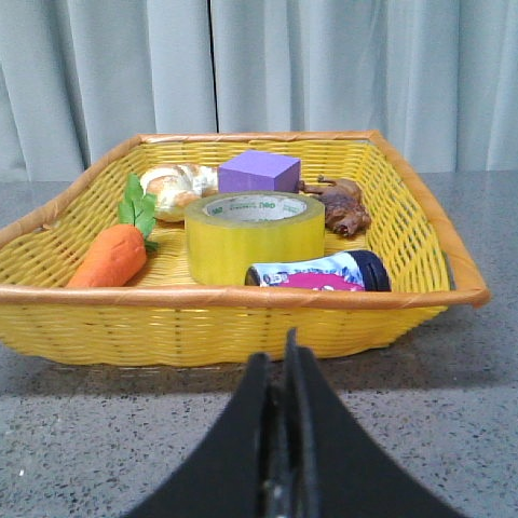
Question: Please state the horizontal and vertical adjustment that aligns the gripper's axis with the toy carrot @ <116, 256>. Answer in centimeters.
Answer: To center the toy carrot @ <116, 256> on the tool axis, the gripper moves 11.9 cm left and 7.2 cm down.

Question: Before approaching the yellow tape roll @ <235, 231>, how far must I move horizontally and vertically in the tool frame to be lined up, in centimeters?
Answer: It's 3.0 cm left and 4.9 cm down in the gripper's frame.

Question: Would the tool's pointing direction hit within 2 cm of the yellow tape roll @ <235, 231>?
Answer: No.

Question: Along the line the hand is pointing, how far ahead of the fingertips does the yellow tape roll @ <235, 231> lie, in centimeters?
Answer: Approximately 25.3 cm.

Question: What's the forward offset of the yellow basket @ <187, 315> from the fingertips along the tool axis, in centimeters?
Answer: 13.7 cm ahead.

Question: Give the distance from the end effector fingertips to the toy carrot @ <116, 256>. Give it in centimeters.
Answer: Estimated at 29.8 cm.

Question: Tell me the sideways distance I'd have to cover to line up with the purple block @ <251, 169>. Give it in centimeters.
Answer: About 2.4 cm left.

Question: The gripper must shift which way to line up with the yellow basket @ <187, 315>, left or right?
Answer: Left!

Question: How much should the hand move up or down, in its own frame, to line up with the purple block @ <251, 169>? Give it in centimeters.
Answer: The up/down offset of the purple block @ <251, 169> from the tool axis, in the gripper's frame, is 3.4 cm down.

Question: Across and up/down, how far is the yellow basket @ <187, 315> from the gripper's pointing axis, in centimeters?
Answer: To center the yellow basket @ <187, 315> on the tool axis, the gripper moves 4.6 cm left and 5.4 cm down.

